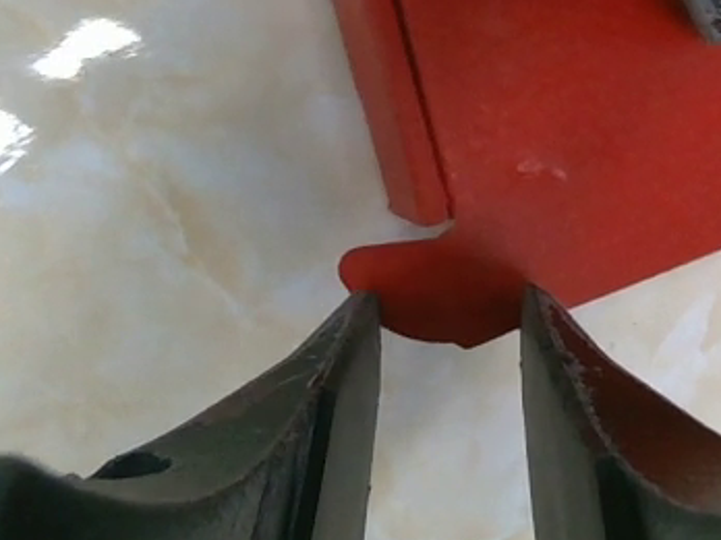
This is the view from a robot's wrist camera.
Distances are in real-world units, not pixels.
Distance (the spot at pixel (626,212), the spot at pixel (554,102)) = 0.027 m
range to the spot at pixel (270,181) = 0.156 m
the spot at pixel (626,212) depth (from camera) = 0.151 m
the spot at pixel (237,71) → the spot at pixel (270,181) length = 0.021 m
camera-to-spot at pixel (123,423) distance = 0.158 m
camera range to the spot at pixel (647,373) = 0.187 m
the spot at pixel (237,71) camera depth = 0.151 m
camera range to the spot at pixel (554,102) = 0.143 m
